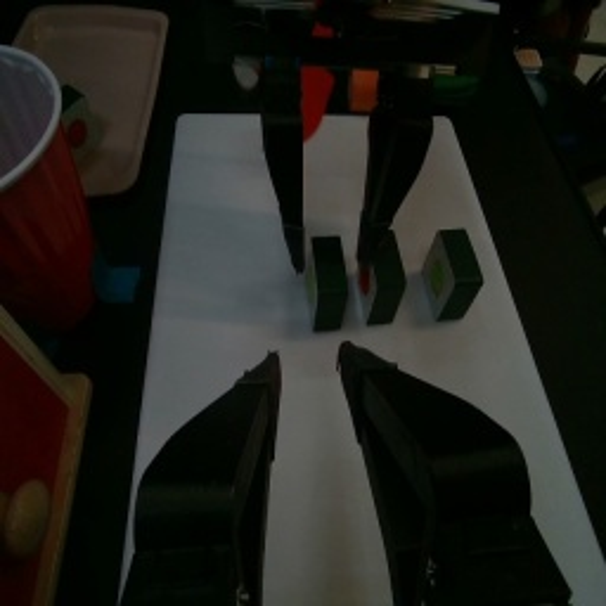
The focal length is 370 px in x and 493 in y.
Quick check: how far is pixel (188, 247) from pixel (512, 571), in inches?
10.1
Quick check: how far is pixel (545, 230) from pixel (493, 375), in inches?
5.0
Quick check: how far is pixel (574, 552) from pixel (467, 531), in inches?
7.9
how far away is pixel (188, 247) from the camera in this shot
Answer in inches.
10.9
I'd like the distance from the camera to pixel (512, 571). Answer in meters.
0.064
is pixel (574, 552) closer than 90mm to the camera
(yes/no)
No.
